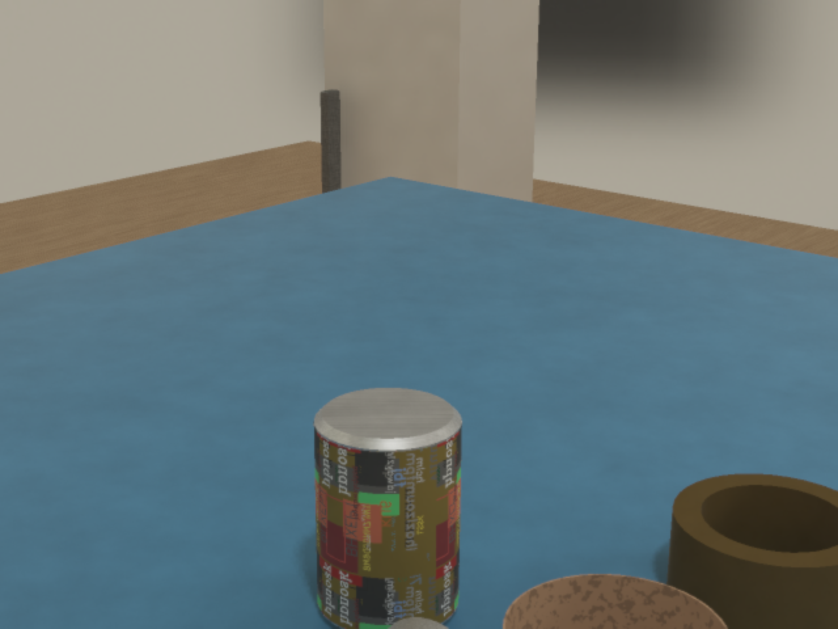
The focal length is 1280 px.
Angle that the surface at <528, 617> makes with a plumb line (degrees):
10
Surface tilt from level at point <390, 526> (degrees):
90
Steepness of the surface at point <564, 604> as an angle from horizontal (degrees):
80
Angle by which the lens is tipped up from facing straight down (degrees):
72
